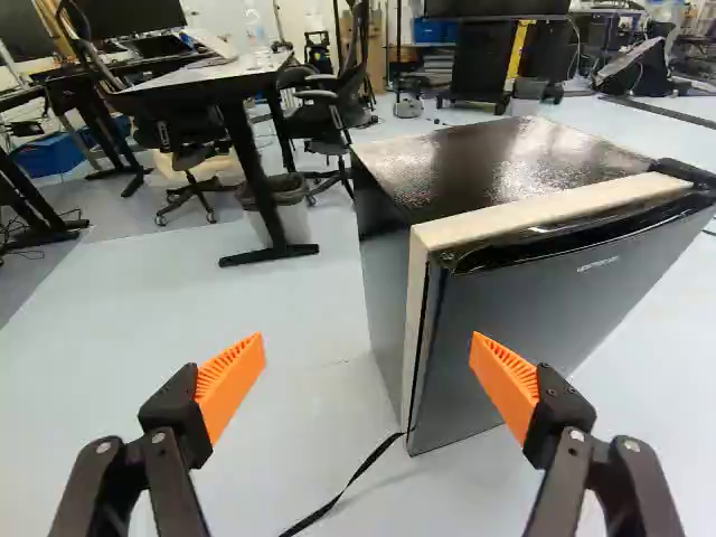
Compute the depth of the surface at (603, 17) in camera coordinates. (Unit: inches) 158.5
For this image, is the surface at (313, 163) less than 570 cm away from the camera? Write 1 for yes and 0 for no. 1
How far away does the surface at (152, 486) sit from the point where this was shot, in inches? 3.3
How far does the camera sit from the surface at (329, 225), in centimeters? 178.0
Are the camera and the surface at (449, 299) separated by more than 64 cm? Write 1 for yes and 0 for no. 0
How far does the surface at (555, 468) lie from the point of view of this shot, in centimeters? 9.1
